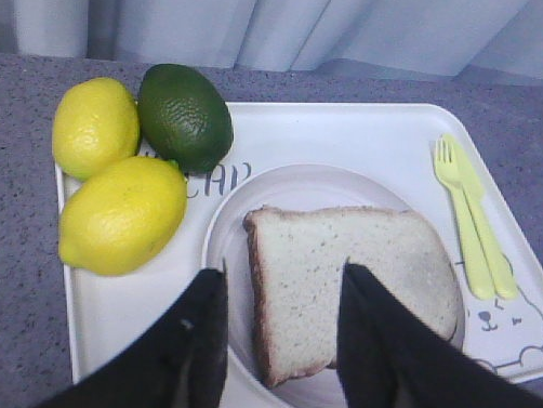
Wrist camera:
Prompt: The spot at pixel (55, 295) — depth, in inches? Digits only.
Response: 13.1

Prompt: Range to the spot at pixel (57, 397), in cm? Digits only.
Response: 7.1

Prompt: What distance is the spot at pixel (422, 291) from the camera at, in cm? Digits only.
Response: 35.3

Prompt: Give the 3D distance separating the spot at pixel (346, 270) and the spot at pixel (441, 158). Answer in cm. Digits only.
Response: 41.0

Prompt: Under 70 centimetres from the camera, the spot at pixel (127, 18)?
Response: Yes

